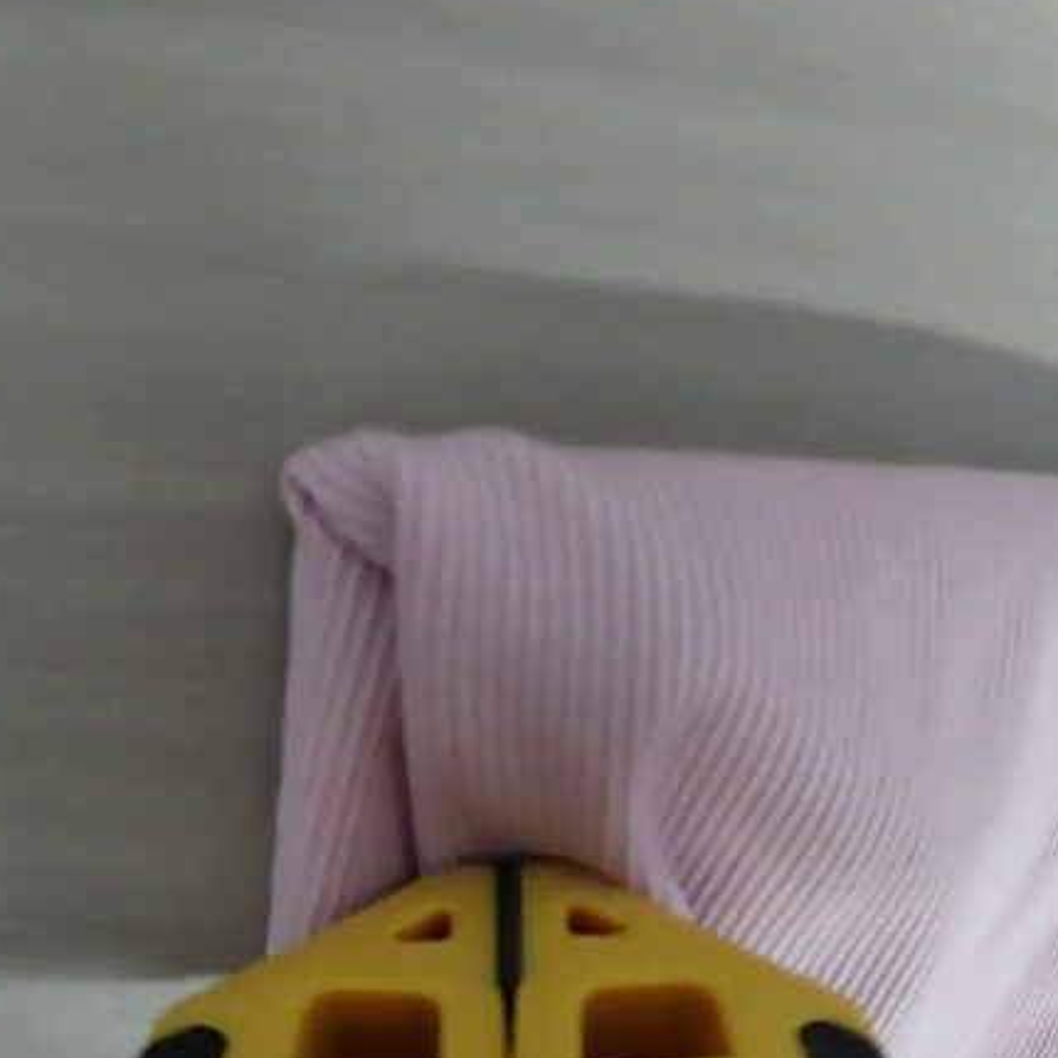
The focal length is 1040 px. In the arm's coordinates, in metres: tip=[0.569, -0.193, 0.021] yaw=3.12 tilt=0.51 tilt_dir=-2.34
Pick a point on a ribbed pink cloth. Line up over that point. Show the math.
Ribbed pink cloth: pixel (834, 704)
Going straight down, the gripper lands at: (484, 895)
Error right in the picture ≈ 0.031 m
Error up in the picture ≈ 0.021 m
Picture right, in the arm's axes = (cos(yaw), sin(yaw)) = (cos(3.12), sin(3.12)) = (-1.000, 0.022)
Picture up, in the arm's axes = (-sin(yaw), cos(yaw)) = (-0.022, -1.000)
Move = error right · picture right + error up · picture up = 0.031 · (-1.000, 0.022) + 0.021 · (-0.022, -1.000) = (-0.031, -0.020) m
New position = tip + move = (0.569, -0.193) + (-0.031, -0.020) = (0.538, -0.213) m
Distance to move = √((-0.031)² + (-0.020)²) = 0.037 m
Already lined up (within 0.02 m)? 0.037 ≥ 0.02, so no
